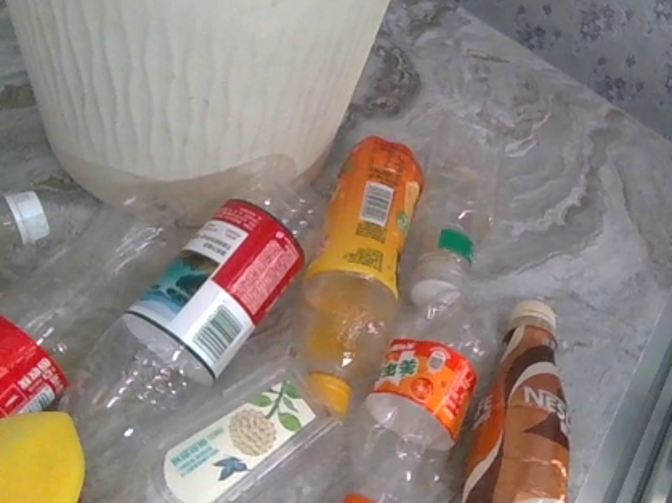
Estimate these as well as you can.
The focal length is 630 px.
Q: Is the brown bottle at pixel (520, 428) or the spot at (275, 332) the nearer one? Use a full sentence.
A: Measured from the camera, the closer of the brown bottle at pixel (520, 428) and the spot at (275, 332) is the brown bottle at pixel (520, 428).
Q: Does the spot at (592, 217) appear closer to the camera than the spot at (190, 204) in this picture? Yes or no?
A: No.
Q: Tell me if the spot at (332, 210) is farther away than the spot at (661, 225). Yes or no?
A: No.
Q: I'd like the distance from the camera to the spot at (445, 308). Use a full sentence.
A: Looking through the camera, the spot at (445, 308) is about 0.401 m away.
